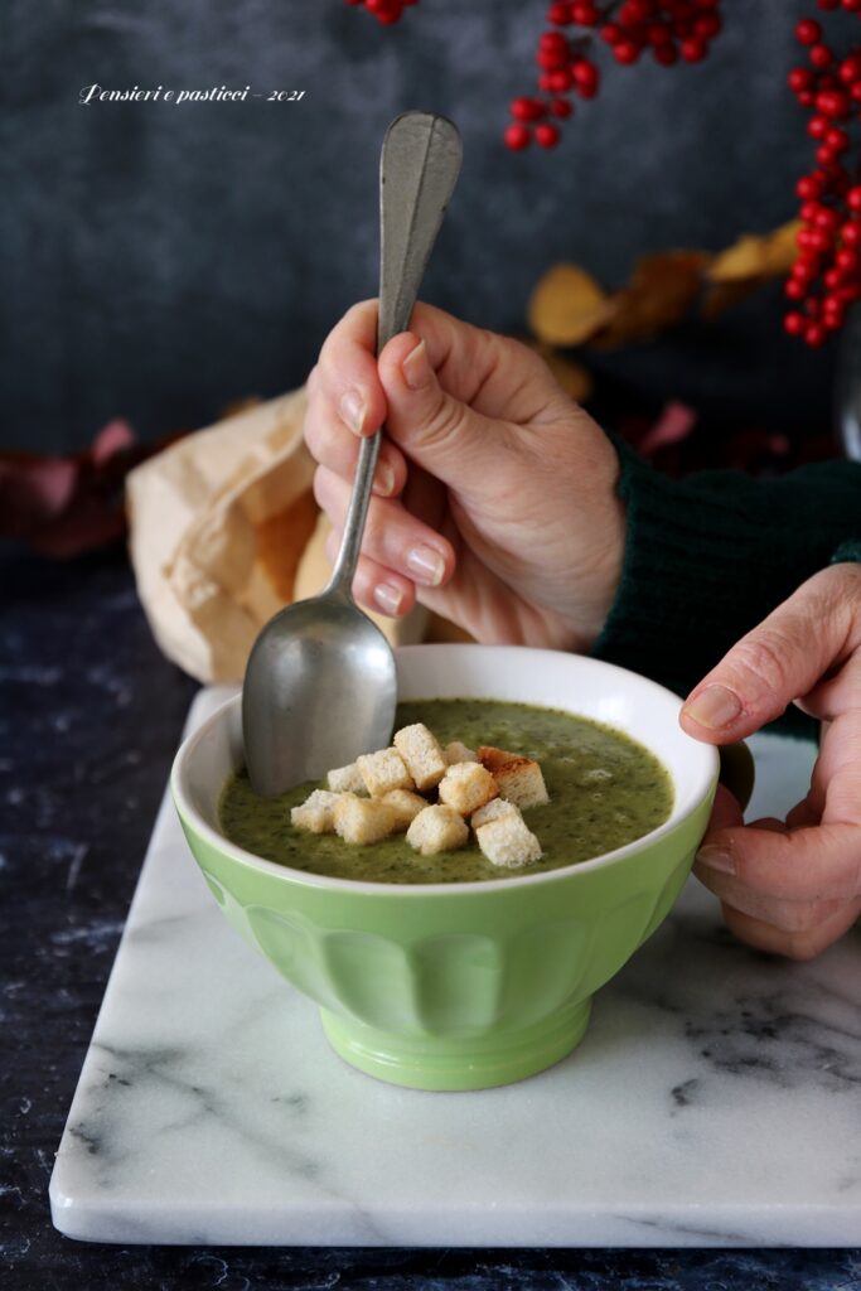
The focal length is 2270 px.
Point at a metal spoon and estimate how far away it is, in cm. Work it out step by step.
Pixel: (330, 634)
Endpoints: (294, 784), (434, 117)
Apparent span = sqrt((434 - 294)^2 + (784 - 117)^2) = 682 px
Real span ≈ 19.5 cm
Distance = focal length * real span / apparent span = 2270 * 19.5 / 682 = 64.9 cm
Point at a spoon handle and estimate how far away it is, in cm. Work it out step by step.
Pixel: (400, 271)
Endpoints: (342, 593), (427, 112)
Apparent span = sqrt((427 - 342)^2 + (593 - 112)^2) = 488 px
Real span ≈ 14.2 cm
Distance = focal length * real span / apparent span = 2270 * 14.2 / 488 = 66.1 cm
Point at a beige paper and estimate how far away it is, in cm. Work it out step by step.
Pixel: (230, 538)
Endpoints: (209, 681), (254, 407)
Apparent span = sqrt((254 - 209)^2 + (681 - 407)^2) = 278 px
Real span ≈ 10.3 cm
Distance = focal length * real span / apparent span = 2270 * 10.3 / 278 = 84.1 cm
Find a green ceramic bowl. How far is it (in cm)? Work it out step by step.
Pixel: (463, 936)
Endpoints: (276, 967), (714, 789)
Apparent span = sqrt((714 - 276)^2 + (967 - 789)^2) = 473 px
Real span ≈ 11.8 cm
Distance = focal length * real span / apparent span = 2270 * 11.8 / 473 = 56.6 cm
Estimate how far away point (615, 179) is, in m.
1.017
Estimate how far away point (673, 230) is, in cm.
102.5
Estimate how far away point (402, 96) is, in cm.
99.9
